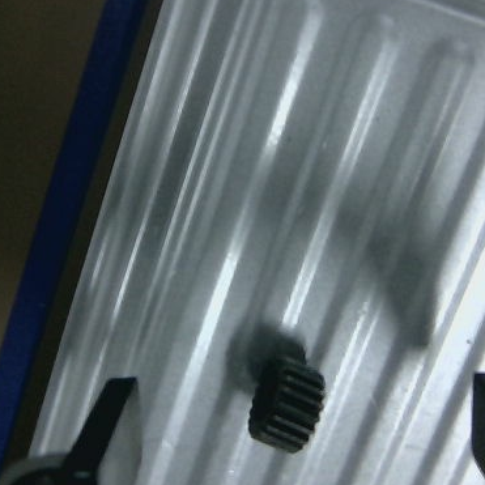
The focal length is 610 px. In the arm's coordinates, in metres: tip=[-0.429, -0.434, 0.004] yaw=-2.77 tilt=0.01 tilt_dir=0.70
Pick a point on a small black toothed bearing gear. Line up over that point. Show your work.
Small black toothed bearing gear: at (288, 399)
Where the gripper would land: (302, 395)
Offset right in the image ~ -0.005 m
Offset up in the image ~ 0.002 m
Image right, in the arm's axes = (cos(yaw), sin(yaw)) = (cos(-2.77), sin(-2.77)) = (-0.932, -0.363)
Image up, in the arm's axes = (-sin(yaw), cos(yaw)) = (0.363, -0.932)
Move = offset right * image right + offset up * image up = -0.005 * (-0.932, -0.363) + 0.002 * (0.363, -0.932) = (0.005, 0.000) m
New position = tip + move = (-0.429, -0.434) + (0.005, 0.000) = (-0.424, -0.434) m
Distance to move = sqrt(0.005**2 + 0.000**2) = 0.005 m
Lined up before the move (within 0.02 m)? 0.005 < 0.02, so yes
